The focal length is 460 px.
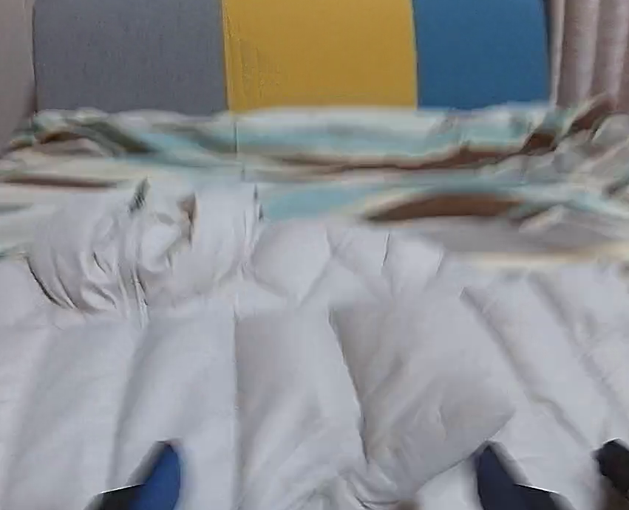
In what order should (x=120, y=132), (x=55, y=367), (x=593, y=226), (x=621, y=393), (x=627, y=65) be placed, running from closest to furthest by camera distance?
(x=621, y=393)
(x=55, y=367)
(x=593, y=226)
(x=120, y=132)
(x=627, y=65)

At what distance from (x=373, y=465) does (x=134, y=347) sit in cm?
14.1

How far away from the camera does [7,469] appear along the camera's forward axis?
152 millimetres

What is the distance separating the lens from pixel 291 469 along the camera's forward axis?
165mm

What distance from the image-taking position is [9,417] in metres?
0.180

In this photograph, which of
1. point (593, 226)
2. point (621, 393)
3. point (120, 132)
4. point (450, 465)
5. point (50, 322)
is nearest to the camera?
point (450, 465)

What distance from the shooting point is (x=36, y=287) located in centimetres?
27.0

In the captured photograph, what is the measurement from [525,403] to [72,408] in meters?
0.222

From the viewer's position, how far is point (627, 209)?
53.3cm

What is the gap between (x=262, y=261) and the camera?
29.7cm

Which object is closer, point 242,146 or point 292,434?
point 292,434

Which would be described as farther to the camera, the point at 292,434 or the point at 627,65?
the point at 627,65

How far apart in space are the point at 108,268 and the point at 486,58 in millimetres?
942

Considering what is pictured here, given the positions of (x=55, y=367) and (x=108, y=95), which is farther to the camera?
(x=108, y=95)

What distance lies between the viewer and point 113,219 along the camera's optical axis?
0.281 metres

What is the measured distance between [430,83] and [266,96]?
1.123 feet

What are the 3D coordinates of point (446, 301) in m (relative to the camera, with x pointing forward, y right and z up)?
(0.264, 0.078, -0.027)

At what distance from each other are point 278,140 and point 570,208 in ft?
1.736

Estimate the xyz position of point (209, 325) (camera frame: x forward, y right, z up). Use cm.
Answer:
(24.7, -5.8, -3.8)

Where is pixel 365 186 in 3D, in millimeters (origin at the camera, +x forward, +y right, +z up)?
(484, 54, 74)

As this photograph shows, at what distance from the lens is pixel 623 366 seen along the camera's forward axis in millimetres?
203

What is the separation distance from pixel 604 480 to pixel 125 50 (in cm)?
92.1

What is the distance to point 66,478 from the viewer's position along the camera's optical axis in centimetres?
15.3
